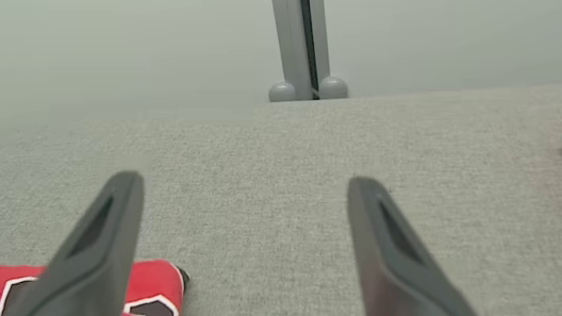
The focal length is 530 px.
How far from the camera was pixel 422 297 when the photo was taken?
77 mm

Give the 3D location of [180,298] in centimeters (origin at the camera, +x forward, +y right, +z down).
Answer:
(23.5, -4.6, 6.4)

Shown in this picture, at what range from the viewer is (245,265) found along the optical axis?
10.59 inches

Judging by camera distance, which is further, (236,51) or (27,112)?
(27,112)

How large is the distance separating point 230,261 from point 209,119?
0.18m

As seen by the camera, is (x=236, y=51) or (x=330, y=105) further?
(x=236, y=51)

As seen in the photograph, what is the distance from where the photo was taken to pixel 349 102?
429 millimetres

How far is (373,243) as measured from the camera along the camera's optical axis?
8.9 centimetres

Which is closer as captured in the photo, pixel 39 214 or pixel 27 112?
pixel 39 214

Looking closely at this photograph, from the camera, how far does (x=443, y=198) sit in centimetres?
29.6

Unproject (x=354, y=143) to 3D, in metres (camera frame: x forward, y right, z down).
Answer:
(0.363, 0.050, -0.010)

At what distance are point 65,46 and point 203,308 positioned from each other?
0.62 meters

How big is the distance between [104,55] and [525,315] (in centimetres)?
67.6

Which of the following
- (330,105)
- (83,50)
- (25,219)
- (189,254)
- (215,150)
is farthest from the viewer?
(83,50)

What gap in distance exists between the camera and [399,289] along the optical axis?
0.08 metres

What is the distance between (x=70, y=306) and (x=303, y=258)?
0.658 ft

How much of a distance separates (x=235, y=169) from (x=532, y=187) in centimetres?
17.9

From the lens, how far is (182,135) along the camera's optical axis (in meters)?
0.41

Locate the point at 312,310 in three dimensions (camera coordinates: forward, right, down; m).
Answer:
(0.239, 0.014, 0.070)

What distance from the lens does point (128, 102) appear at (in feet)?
2.60

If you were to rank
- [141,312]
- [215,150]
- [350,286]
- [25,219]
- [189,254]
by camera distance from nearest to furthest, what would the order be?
[141,312]
[350,286]
[189,254]
[25,219]
[215,150]

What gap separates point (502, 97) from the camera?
0.40 meters

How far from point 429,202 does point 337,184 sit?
2.15 inches
